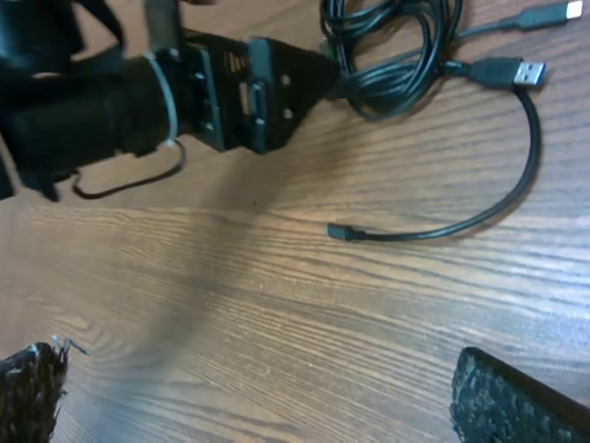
- the camera and point <69, 79> less than 10 centimetres apart? Return a boolean.
- false
- the camera and point <337, 196> less than 60 centimetres apart? Return a boolean.
- true
- the camera and point <210, 52> less than 37 centimetres apart? Return a boolean.
- true
